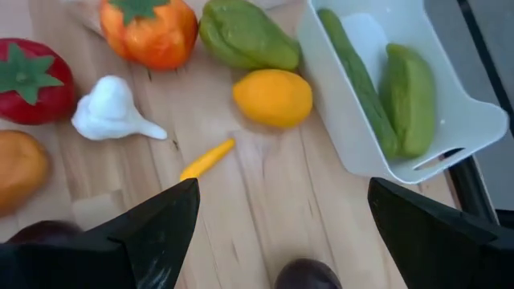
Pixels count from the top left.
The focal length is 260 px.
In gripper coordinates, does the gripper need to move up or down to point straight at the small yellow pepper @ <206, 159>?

Down

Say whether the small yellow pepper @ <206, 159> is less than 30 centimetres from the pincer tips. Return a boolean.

True

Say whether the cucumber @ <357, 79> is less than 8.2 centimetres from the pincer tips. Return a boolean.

False

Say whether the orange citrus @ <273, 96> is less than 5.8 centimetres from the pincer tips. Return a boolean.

False

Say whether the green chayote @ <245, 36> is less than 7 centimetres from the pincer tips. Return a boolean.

False

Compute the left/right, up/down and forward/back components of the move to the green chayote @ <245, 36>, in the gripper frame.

Left 2.4 centimetres, up 6.7 centimetres, forward 15.1 centimetres

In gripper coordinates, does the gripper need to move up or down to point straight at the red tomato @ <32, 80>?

Up

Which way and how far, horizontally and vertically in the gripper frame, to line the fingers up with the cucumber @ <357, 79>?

Right 8.6 centimetres, up 2.8 centimetres

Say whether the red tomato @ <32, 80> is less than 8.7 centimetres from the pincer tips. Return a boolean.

False

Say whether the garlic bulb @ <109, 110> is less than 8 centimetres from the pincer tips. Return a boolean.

False

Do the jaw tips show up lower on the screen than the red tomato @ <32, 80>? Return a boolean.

True

